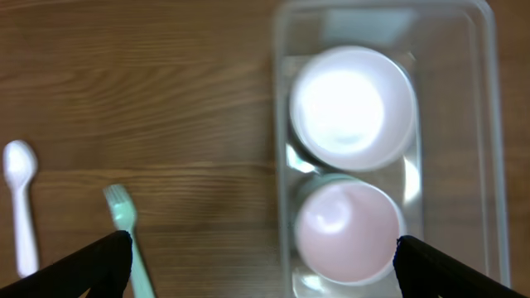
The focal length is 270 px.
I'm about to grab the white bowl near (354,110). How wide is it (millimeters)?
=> 122 millimeters
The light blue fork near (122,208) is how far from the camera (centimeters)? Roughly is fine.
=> 32 centimeters
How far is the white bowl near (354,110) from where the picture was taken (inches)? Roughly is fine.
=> 12 inches
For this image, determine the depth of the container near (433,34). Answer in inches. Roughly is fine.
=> 13 inches
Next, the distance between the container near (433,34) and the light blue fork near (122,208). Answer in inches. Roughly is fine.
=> 17 inches
